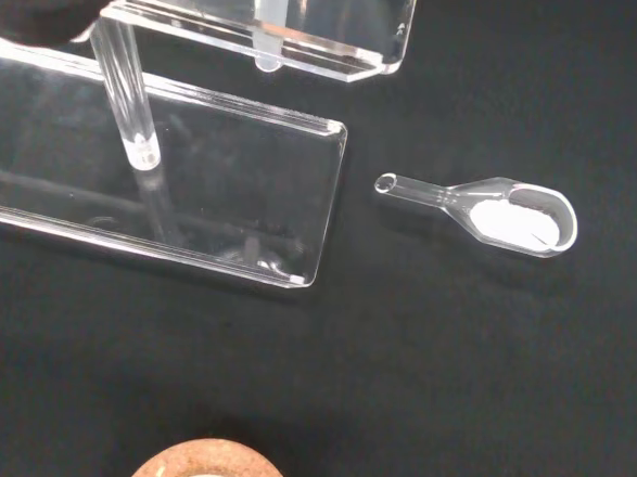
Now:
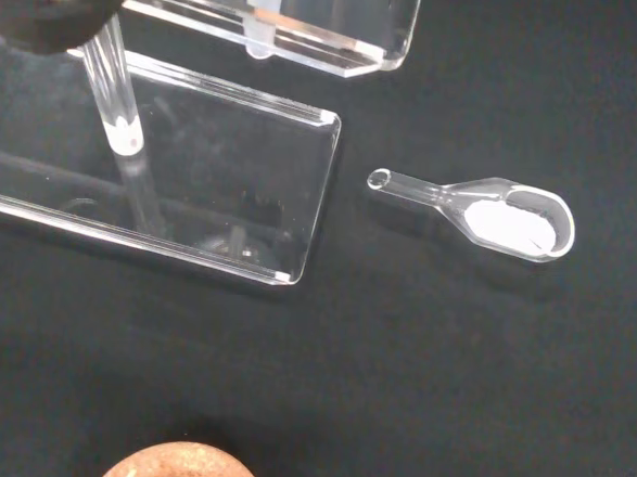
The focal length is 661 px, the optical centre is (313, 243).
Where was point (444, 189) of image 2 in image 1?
[448, 190]
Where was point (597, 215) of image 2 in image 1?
[599, 210]
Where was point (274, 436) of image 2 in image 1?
[294, 433]
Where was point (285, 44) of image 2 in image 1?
[292, 55]
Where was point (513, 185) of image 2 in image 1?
[515, 184]
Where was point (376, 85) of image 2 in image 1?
[378, 93]
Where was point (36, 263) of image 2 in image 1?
[63, 276]
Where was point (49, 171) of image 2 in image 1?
[72, 189]
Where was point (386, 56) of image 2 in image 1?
[385, 61]
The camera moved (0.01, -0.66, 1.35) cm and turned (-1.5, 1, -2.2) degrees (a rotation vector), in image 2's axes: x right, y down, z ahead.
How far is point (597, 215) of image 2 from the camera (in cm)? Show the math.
In image 1: (599, 210)
Lens distortion: small
With the camera's turn undone = (599, 210) rotated by (1.5, -1, 2.2) degrees = (587, 204)
Parallax in y = 204 - 215 = -11 px
Pixels from centre = 204 - 243 = -39 px
Depth = (focal length * move down - pixels from centre * move ahead) / parallax = (661 * (-0.66) - (-39) * 1.35) / (-11) = (-436.26 - (-52.65)) / (-11) = -383.61 / (-11) = 34.9 cm
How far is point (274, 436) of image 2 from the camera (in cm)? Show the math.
In image 1: (294, 433)
Lens distortion: small
With the camera's turn undone = (294, 433) rotated by (1.5, -1, 2.2) degrees = (276, 413)
Parallax in y = 413 - 436 = -23 px
Pixels from centre = 413 - 243 = 170 px
Depth = (focal length * move down - pixels from centre * move ahead) / parallax = (661 * (-0.66) - 170 * 1.35) / (-23) = (-436.26 - 229.5) / (-23) = -665.76 / (-23) = 28.9 cm
